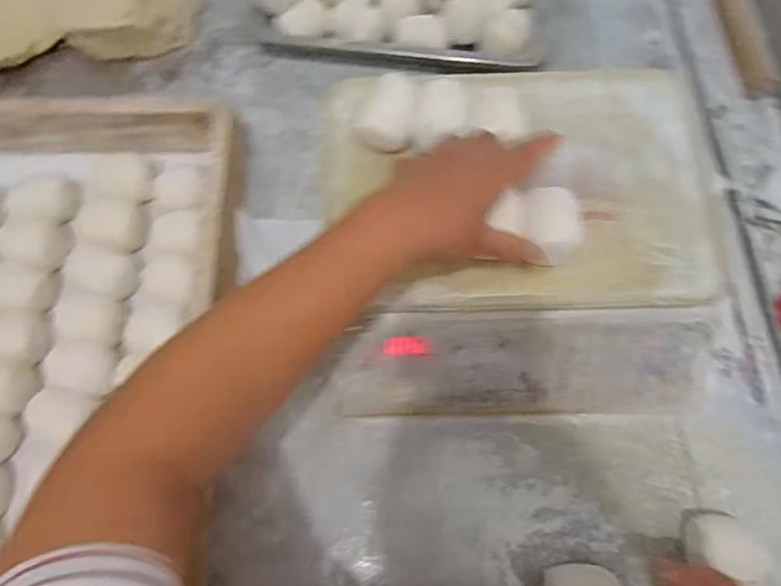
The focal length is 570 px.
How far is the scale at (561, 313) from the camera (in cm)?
52.4
